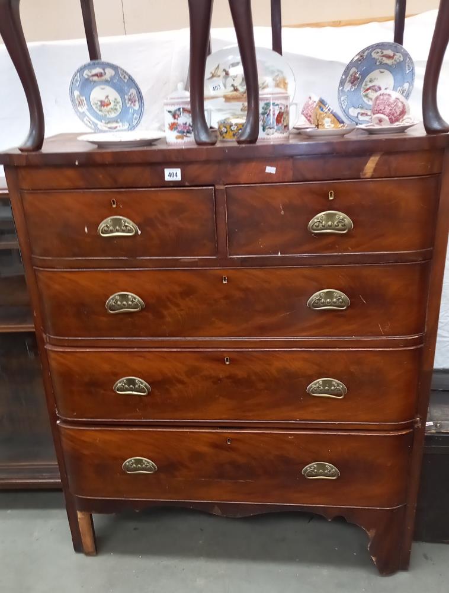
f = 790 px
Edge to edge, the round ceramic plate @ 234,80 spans 1 ft.
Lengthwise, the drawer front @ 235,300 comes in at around 3 ft.
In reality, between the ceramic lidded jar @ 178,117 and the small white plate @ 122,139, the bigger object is the small white plate.
